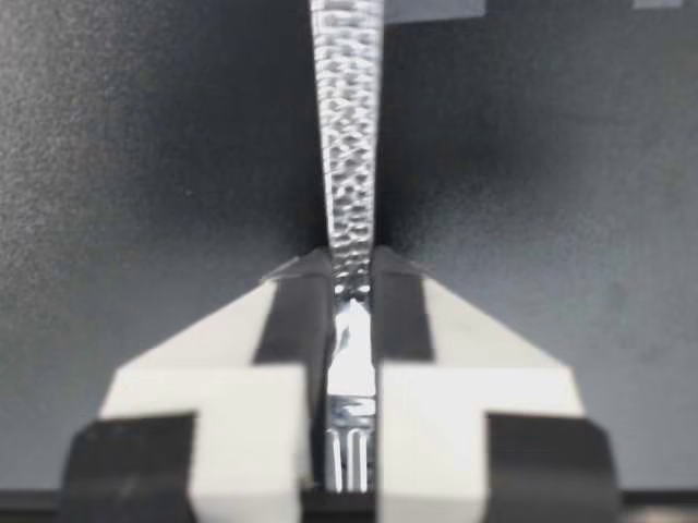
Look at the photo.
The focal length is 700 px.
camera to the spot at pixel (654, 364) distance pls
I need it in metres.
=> The depth is 0.166 metres.
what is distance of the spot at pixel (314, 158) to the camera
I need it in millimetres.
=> Looks like 143 millimetres.
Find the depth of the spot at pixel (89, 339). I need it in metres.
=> The depth is 0.163 metres.
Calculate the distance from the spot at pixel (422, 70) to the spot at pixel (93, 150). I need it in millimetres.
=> It comes to 68 millimetres.
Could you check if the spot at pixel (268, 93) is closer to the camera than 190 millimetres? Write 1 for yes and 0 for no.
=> 1
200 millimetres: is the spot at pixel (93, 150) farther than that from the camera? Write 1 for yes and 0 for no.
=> 0
